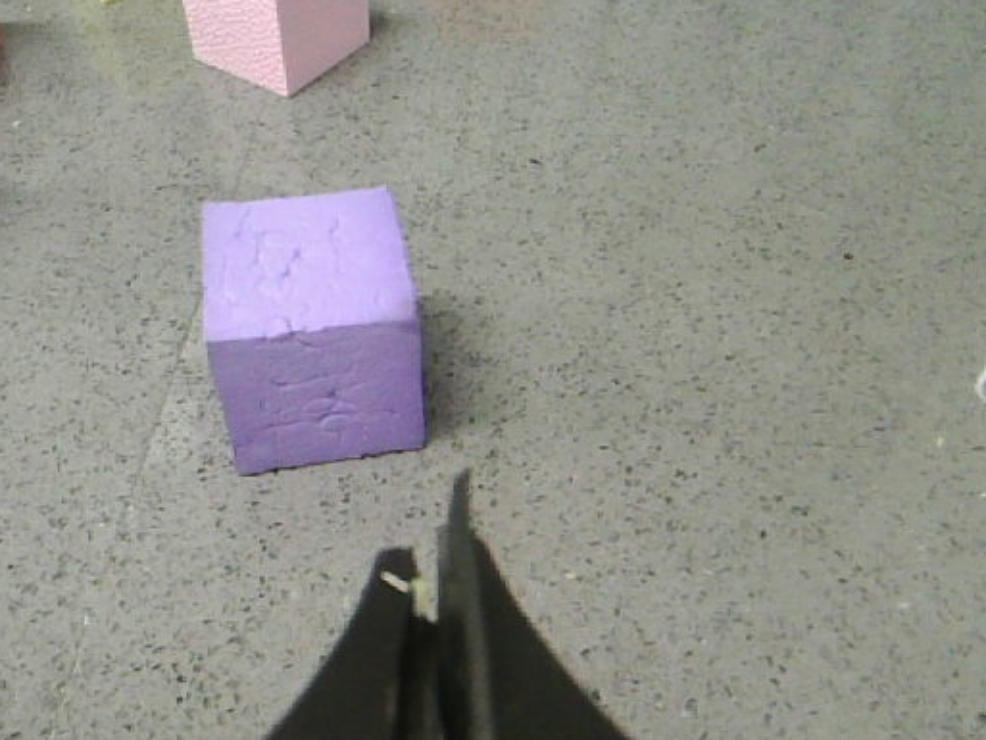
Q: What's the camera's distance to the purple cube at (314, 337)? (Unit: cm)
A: Looks like 25.6 cm.
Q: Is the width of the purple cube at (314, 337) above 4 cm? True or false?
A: true
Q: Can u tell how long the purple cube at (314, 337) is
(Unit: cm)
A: About 8.1 cm, I think.
